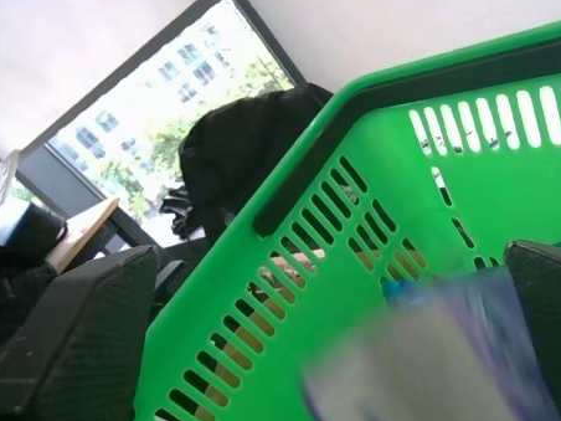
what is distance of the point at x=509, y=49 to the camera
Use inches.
I'd estimate 9.4 in.
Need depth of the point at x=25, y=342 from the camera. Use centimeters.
About 6.6 cm from the camera.
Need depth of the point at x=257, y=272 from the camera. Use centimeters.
It's 29.8 cm away.
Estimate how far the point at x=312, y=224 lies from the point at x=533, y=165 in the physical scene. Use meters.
Straight line: 0.135 m.
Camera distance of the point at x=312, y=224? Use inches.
Looks like 12.5 in.
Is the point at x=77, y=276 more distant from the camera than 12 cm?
No.
